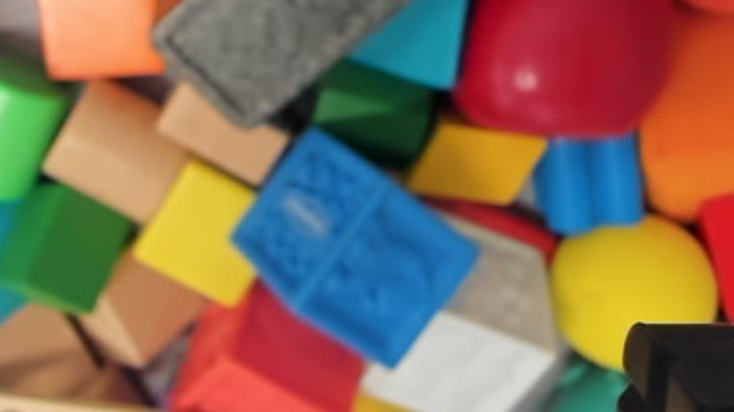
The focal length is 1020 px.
What is the real-world size of the blue block at [346, 248] at its longest? Answer in mm. Just the number.
72
How wide is the blue block at [346, 248] where the fingers would close on it? Answer in mm. Just the number.
51
How far is the blue block at [346, 248] from me, looking through this camera? Answer in mm. Just the number.
323
